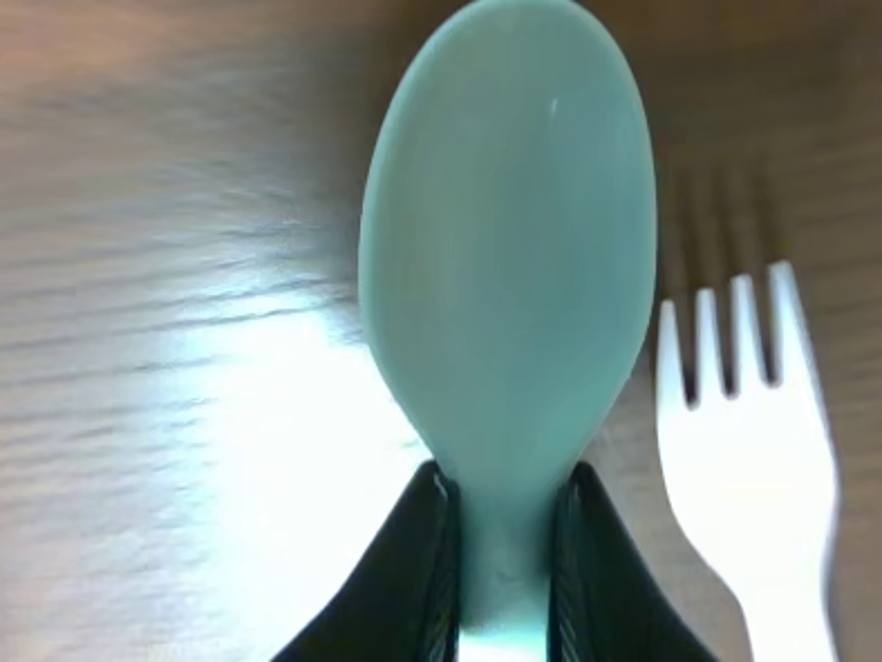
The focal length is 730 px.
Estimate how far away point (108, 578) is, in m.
0.12
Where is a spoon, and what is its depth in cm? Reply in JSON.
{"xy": [509, 211], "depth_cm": 9.2}
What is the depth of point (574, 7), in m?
0.09
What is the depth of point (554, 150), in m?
0.09
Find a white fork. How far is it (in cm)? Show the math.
Pixel: (746, 450)
Opposite edges: (668, 489), (833, 456)
Span in the image = √((833 - 668)² + (489 - 456)²) = 168 px
True span ≈ 2.7 cm
Depth = focal length × true span / span in the image = 730 × 2.7 / 168 = 11.7 cm
